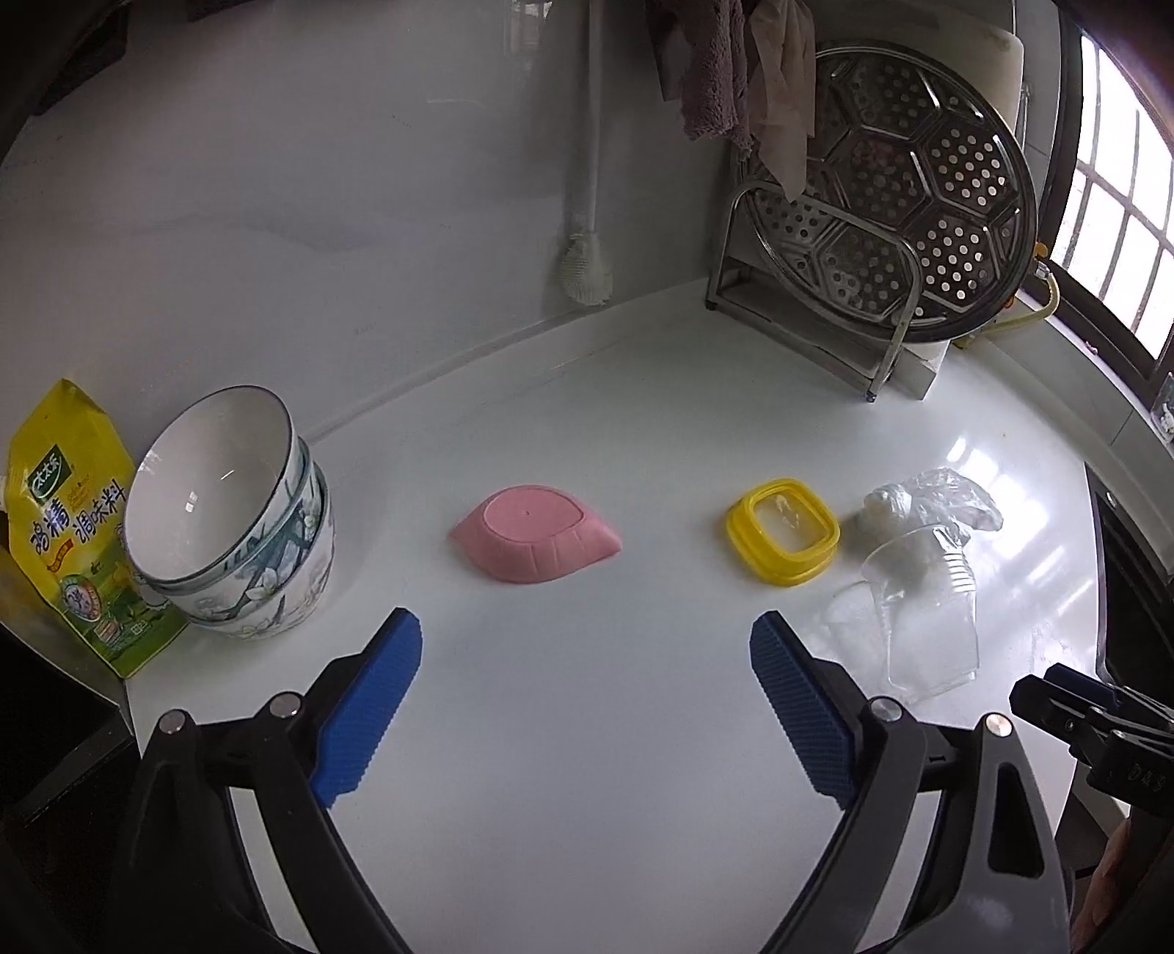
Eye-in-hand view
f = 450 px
gripper opening for the overturned pink dish = 3.1 inches.
the overturned pink dish vs the white brush farther = The white brush.
the cup depth value = 9.1 inches.
depth at the perforated steamer plate = 10.1 inches.
the yellow lid observed depth = 10.8 inches.
